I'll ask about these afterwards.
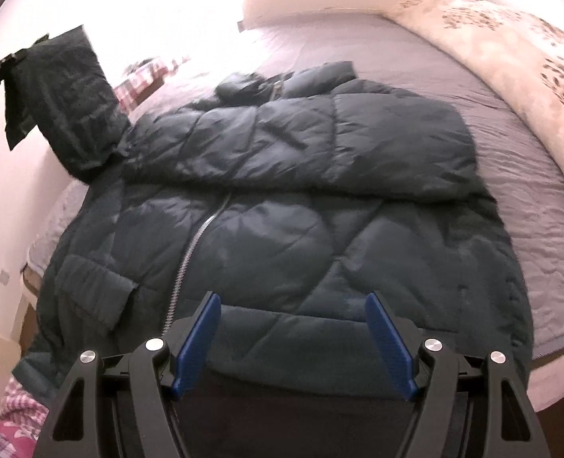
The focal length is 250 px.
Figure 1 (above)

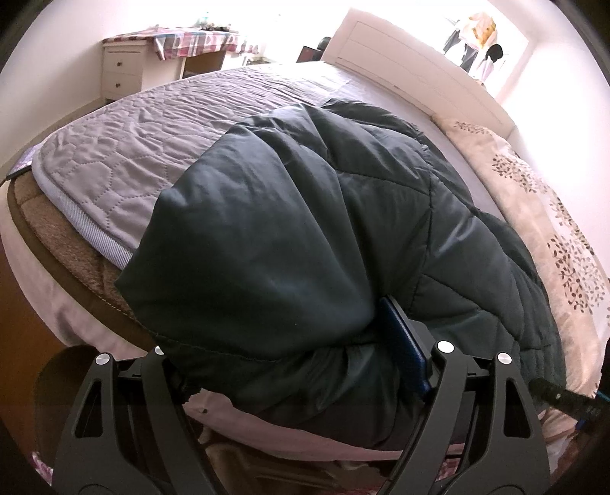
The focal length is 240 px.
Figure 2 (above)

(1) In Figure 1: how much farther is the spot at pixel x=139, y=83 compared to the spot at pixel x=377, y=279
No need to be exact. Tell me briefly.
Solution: The spot at pixel x=139, y=83 sits 1164 mm further back.
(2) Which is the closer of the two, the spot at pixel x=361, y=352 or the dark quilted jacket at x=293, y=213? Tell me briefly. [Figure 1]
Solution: That would be the spot at pixel x=361, y=352.
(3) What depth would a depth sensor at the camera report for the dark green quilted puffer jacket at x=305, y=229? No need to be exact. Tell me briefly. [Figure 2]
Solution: About 89 mm from the camera.
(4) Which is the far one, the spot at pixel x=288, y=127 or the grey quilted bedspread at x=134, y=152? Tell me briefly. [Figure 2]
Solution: Looks like the grey quilted bedspread at x=134, y=152.
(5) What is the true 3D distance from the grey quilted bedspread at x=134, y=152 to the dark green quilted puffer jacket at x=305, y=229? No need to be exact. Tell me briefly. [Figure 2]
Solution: Estimated: 195 mm.
